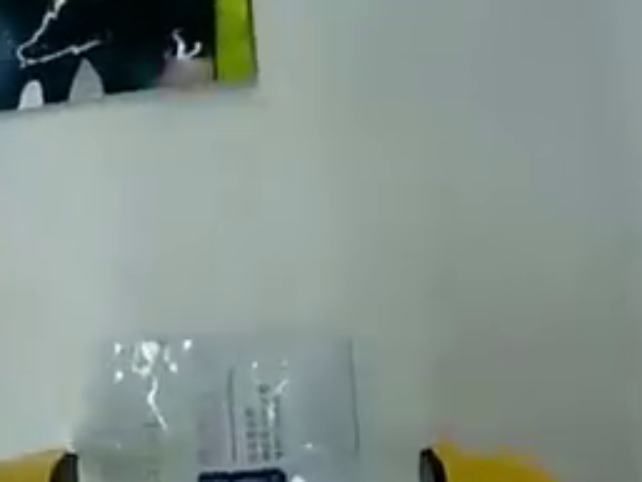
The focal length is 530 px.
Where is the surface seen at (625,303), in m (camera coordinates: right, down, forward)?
(0.088, 0.019, 0.134)

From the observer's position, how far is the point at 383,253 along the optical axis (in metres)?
0.128

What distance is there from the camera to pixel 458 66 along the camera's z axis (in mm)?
135

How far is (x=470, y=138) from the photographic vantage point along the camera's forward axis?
0.133 meters

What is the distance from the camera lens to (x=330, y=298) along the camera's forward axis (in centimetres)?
12.6

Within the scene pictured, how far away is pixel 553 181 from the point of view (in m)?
0.135

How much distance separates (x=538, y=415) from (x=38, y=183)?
0.145 meters

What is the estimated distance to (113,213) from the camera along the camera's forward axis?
12.3cm

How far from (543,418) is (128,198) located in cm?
12.3

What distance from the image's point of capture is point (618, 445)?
0.130 metres

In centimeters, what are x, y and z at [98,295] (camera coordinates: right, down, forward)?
(-5.4, 1.4, 12.1)

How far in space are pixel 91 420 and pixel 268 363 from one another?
1.85 inches

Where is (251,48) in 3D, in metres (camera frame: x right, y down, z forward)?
(-0.017, -0.050, 0.130)

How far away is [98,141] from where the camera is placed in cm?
12.4

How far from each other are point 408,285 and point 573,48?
88mm

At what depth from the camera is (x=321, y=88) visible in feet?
0.429

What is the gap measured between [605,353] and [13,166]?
6.68 inches

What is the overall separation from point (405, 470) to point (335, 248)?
0.194 feet
